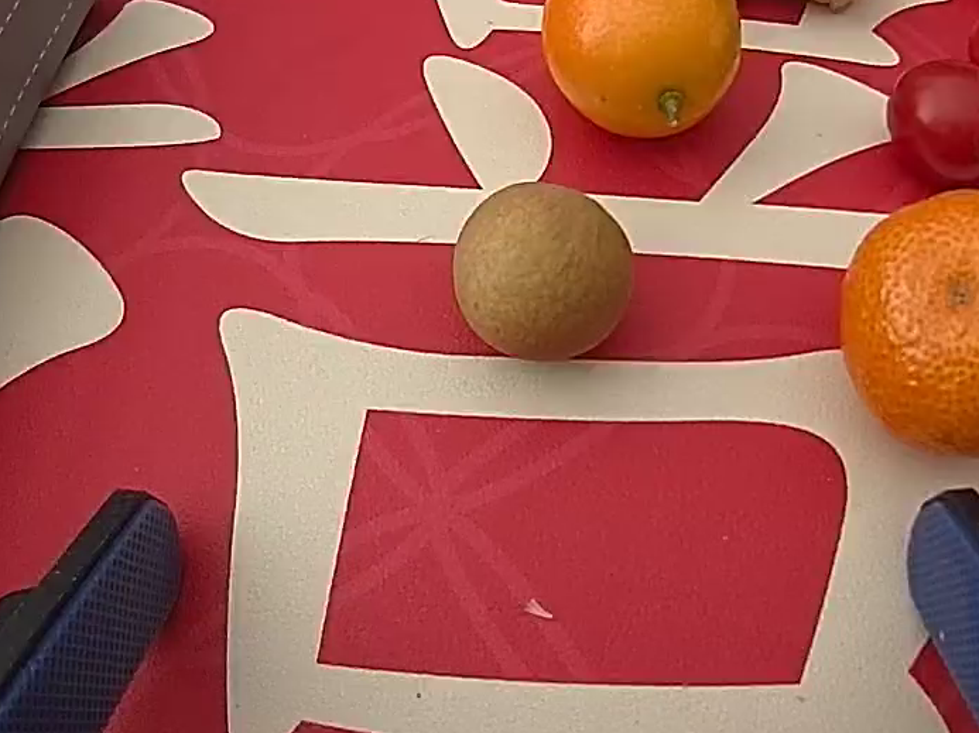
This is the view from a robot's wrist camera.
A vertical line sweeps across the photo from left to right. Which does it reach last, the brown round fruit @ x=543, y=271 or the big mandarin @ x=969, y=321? the big mandarin
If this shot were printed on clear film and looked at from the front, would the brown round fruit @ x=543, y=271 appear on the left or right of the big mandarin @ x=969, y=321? left
